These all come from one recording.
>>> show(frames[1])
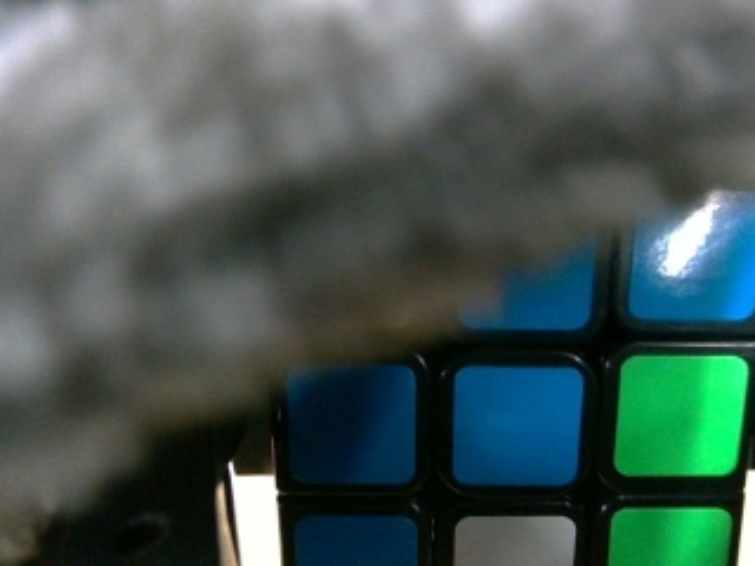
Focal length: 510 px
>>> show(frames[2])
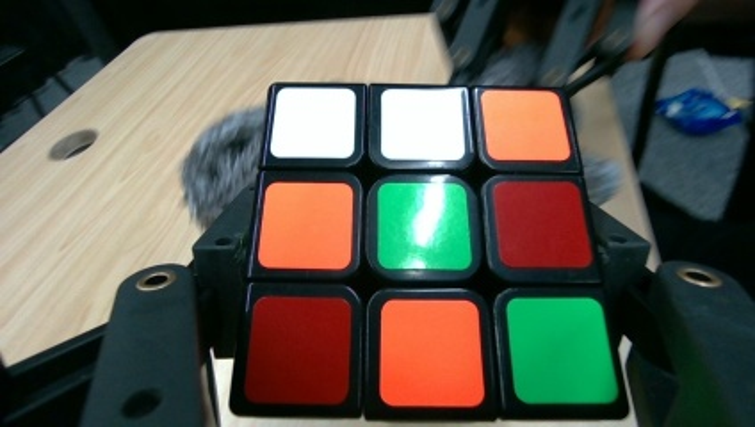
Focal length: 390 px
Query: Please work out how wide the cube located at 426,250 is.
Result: 2.1 cm wide.
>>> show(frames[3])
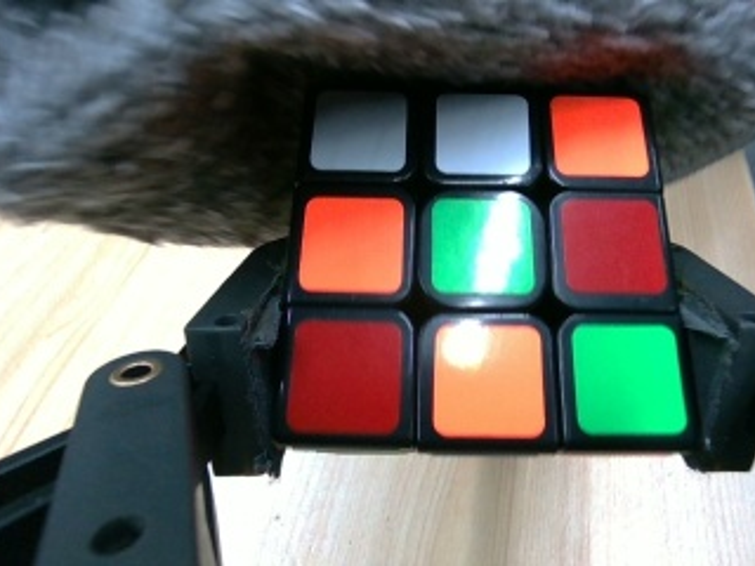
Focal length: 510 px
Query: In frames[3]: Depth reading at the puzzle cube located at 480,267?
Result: I'd say 8.3 cm.
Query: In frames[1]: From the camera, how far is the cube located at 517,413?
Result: I'd say 6.8 cm.
